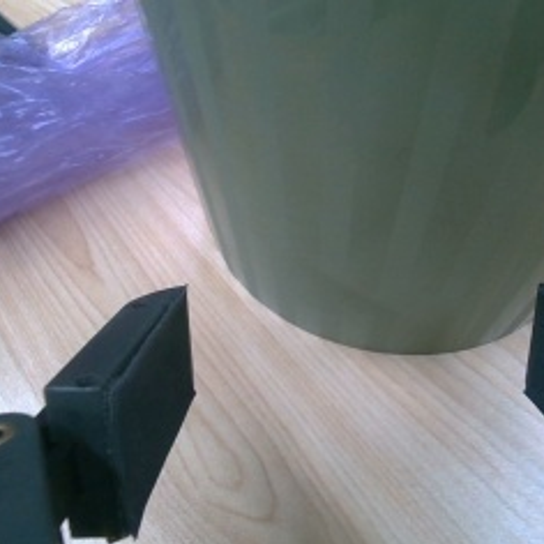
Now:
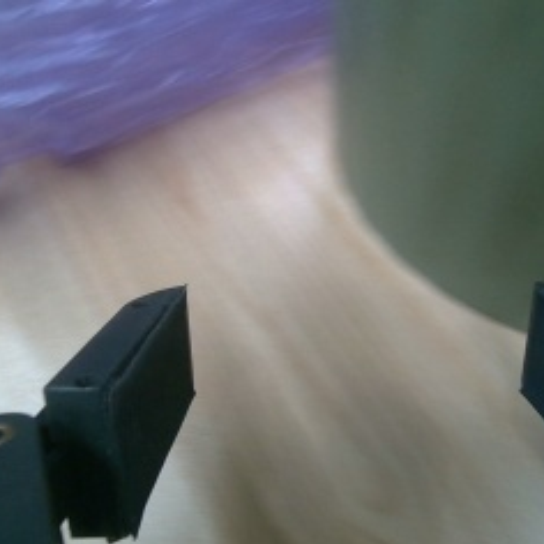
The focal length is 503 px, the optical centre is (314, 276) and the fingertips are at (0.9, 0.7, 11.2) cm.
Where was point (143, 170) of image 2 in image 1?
[45, 238]
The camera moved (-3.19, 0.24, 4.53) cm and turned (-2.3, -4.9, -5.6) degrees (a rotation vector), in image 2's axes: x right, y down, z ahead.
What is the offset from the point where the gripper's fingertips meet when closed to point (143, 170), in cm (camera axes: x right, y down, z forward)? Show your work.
In image 1: (45, 238)
Lens distortion: small
With the camera's turn undone = (45, 238) rotated by (2.3, 4.9, 5.6) degrees = (103, 196)
Shift in x = 103 - 143 = -40 px
Pixels from centre = 103 - 314 = -211 px
Depth = (focal length · move right - pixels from centre · move ahead) / shift = (503 · (-3.19) - (-211) · 4.53) / (-40) = (-1604.57 - (-955.83)) / (-40) = -648.74 / (-40) = 16.2 cm
Right of the camera = (x - centre x) · depth / focal length = (143 - 314) · 16.2 / 503 = -5.5 cm
Down from the camera = (y - centre y) · depth / focal length = (170 - 276) · 16.2 / 503 = -3.4 cm
From the fingertips = (right, down, depth) - fingertips = (-5.5, -3.4, 16.2) - (0.9, 0.7, 11.2) = (-6.4, -4.1, 5.0) cm
If I closed now, would that point be between the fingertips? no
